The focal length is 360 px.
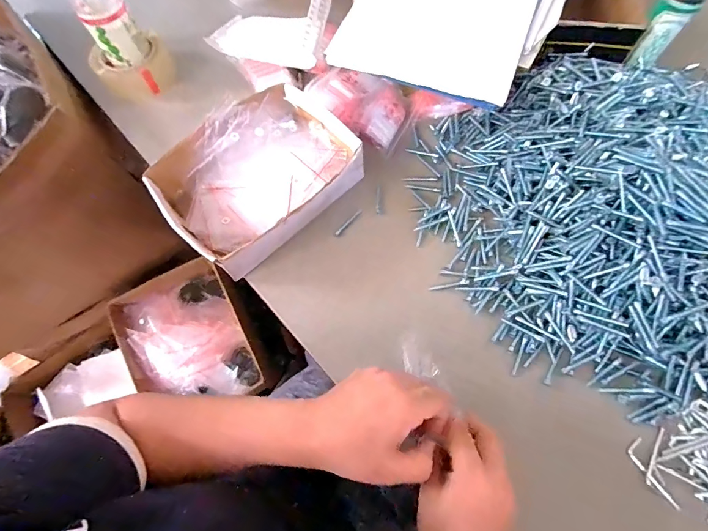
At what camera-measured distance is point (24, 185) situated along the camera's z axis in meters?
0.491

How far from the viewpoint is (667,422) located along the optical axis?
0.369 metres

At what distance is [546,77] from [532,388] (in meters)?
0.391

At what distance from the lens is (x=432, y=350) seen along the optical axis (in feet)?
1.342

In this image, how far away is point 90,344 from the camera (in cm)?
86.1

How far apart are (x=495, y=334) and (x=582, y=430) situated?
13.0 cm

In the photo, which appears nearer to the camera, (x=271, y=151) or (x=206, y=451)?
(x=206, y=451)

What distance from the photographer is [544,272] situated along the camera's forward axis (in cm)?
41.3

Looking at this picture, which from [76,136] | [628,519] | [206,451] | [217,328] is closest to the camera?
[206,451]

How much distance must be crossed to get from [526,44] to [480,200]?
18.6cm

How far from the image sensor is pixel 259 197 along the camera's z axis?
1.483 ft

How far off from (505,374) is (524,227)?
0.571 ft

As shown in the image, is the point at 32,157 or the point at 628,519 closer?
the point at 628,519

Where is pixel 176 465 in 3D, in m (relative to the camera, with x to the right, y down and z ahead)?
(-0.147, 0.165, 0.295)

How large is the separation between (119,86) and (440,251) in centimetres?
53.7

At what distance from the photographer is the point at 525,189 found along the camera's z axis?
44.1 centimetres

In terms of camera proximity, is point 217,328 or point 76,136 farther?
point 217,328

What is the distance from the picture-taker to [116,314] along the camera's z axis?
30.62 inches

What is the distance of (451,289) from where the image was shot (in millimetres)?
425

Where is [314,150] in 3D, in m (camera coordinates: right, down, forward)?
(-0.054, -0.156, 0.486)

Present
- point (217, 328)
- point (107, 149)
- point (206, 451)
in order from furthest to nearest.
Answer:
point (217, 328) → point (107, 149) → point (206, 451)

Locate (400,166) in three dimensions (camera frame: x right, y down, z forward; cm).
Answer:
(6.5, -14.0, 50.3)

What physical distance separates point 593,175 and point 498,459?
32.2 centimetres
